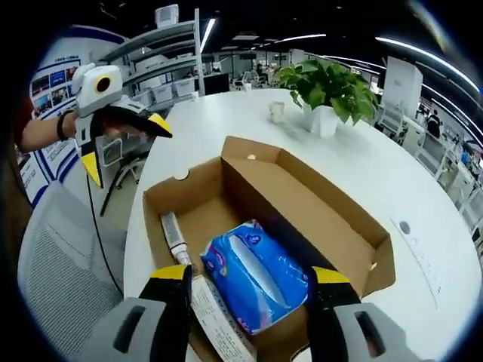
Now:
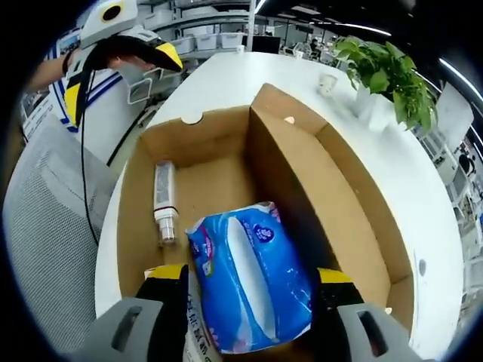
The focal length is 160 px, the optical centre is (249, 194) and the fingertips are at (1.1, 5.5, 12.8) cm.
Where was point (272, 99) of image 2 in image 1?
[235, 146]
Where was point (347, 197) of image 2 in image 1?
[309, 198]
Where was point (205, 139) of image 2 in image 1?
[194, 188]
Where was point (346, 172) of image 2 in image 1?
[304, 180]
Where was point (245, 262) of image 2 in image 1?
[247, 259]
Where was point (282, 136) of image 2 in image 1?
[249, 173]
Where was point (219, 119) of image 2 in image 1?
[201, 171]
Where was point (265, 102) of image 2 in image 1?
[230, 150]
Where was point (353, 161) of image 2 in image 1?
[307, 171]
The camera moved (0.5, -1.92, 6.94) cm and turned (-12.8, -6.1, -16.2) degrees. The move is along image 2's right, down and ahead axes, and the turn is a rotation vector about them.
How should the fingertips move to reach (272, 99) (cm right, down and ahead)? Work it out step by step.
In image 1: (235, 146)
Lens distortion: too large to triangulate
Depth by eye: about 18.4 cm
Right of the camera: about 3.0 cm
Down from the camera: about -12.7 cm
Offset = (right, down, depth) - fingertips = (3.0, -12.7, 18.4) - (1.1, 5.5, 12.8) = (1.9, -18.2, 5.6) cm
If I closed now, would that point be between the fingertips? no
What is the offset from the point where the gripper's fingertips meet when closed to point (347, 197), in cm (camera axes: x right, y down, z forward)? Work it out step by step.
In image 1: (309, 198)
Lens distortion: too large to triangulate
Depth by eye: about 18.0 cm
Right of the camera: about 12.7 cm
Down from the camera: about 0.5 cm
Offset = (right, down, depth) - fingertips = (12.7, 0.5, 18.0) - (1.1, 5.5, 12.8) = (11.6, -5.0, 5.2) cm
If I closed now, would that point be between the fingertips? no
